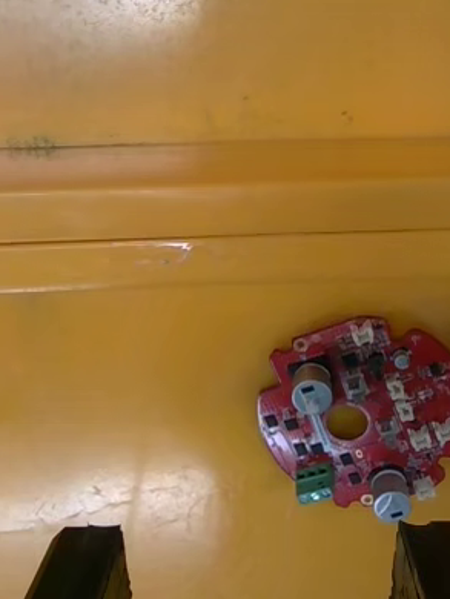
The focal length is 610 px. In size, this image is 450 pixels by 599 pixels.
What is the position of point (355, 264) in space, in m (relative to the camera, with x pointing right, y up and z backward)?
(0.039, 0.010, -0.177)

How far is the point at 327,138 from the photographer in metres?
0.226

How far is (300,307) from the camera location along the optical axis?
9.83 inches

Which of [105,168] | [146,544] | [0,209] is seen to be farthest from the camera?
[146,544]

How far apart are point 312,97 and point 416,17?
0.156 feet

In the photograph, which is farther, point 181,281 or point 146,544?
point 146,544

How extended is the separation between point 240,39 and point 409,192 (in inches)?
3.61

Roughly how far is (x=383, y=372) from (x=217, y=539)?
0.116 m

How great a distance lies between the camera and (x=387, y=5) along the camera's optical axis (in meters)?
0.209

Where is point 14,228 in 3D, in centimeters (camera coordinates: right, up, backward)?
(-5.9, 2.0, -17.4)

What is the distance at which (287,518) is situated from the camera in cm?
28.8

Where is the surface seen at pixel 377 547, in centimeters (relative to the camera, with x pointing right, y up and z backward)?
(7.4, -12.0, -29.5)

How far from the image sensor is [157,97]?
22.2cm

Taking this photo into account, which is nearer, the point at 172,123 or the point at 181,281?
the point at 181,281

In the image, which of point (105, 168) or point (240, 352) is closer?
point (105, 168)

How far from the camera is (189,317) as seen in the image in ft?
0.826

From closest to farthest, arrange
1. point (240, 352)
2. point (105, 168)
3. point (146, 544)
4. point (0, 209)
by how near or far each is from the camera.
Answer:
1. point (0, 209)
2. point (105, 168)
3. point (240, 352)
4. point (146, 544)

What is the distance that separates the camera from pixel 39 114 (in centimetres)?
22.4

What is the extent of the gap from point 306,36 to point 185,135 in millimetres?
58

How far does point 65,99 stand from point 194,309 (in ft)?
0.312

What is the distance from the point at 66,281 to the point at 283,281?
6.3cm

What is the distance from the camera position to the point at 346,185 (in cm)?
16.8

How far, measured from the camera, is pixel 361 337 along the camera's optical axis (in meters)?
0.246
